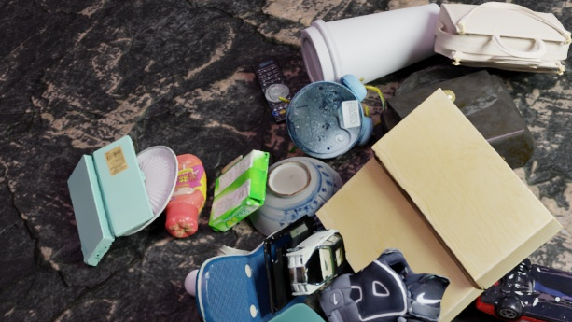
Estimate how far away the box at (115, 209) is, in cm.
132.4
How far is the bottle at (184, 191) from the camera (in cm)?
131.3
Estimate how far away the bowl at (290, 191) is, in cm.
127.2
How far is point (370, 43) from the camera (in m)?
1.325
